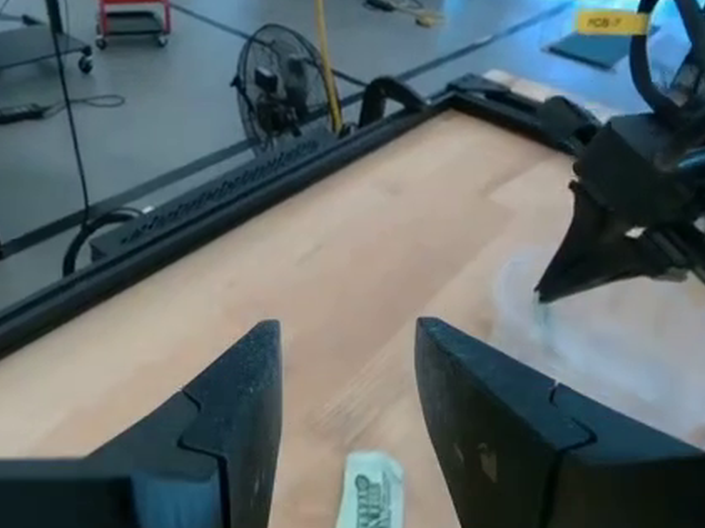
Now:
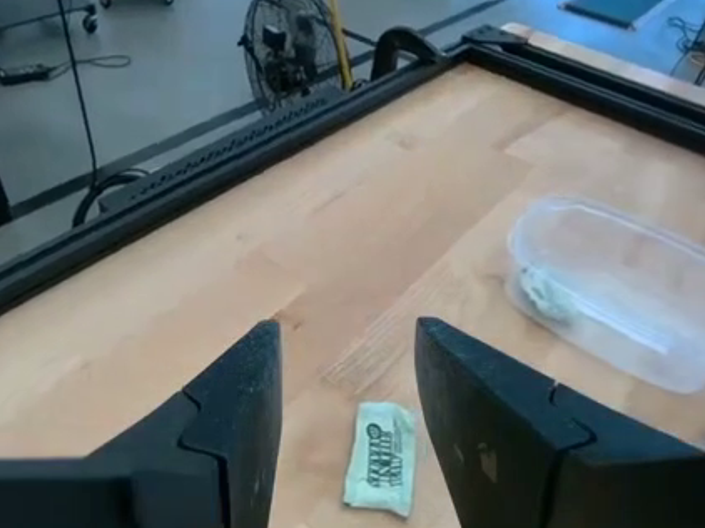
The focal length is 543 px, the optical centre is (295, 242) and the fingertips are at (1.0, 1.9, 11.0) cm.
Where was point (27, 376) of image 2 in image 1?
[15, 428]
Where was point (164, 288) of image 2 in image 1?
[155, 336]
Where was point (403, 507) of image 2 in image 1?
out of view
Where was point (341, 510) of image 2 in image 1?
out of view
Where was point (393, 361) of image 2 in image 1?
[381, 409]
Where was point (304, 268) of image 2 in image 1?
[293, 314]
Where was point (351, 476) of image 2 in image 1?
out of view
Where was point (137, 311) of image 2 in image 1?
[128, 360]
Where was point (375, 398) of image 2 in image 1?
[363, 448]
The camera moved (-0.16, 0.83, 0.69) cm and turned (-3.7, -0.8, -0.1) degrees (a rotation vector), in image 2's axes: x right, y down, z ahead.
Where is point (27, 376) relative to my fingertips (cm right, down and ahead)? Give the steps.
Match in image 1: (15, 428)
Lens distortion: small, but the parallax is too slight for a reliable depth
Depth by eye ≈ 29.5 cm
Right of the camera ≈ -14.7 cm
Down from the camera ≈ 7.4 cm
From the fingertips = (right, down, depth) − fingertips = (-14.7, 7.4, 29.5) − (1.0, 1.9, 11.0) = (-15.7, 5.5, 18.5) cm
If I closed now, would that point be between the fingertips? no
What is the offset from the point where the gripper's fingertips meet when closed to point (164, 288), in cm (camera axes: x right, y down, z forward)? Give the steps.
Match in image 1: (155, 336)
Lens distortion: small
Corrected for the turn = (155, 336) rotated by (3.7, 0.8, 0.1) degrees = (164, 300)
Shift in y = 300 − 288 = 12 px
Pixels from centre = 300 − 242 = 58 px
Depth = (focal length × move down − pixels from centre × move ahead) ÷ shift = (543 × 0.83 − 58 × 0.69) ÷ 12 = (450.69 − 40.02) ÷ 12 = 410.67 ÷ 12 = 34.2 cm
Right of the camera = (x − centre x) × depth ÷ focal length = (164 − 295) × 34.2 ÷ 543 = -8.3 cm
Down from the camera = (y − centre y) × depth ÷ focal length = (288 − 242) × 34.2 ÷ 543 = 2.9 cm
From the fingertips = (right, down, depth) − fingertips = (-8.3, 2.9, 34.2) − (1.0, 1.9, 11.0) = (-9.3, 1.0, 23.2) cm
If I closed now, would that point be between the fingertips? no
